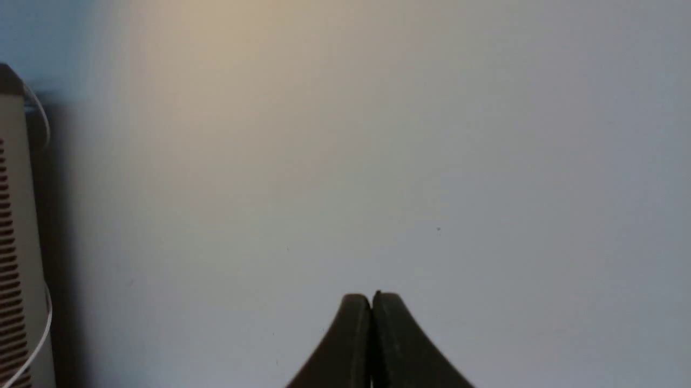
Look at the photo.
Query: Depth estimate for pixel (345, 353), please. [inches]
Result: 3.5in
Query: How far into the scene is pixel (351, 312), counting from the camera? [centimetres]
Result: 10.6cm
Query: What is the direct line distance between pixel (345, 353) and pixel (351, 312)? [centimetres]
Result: 1.8cm
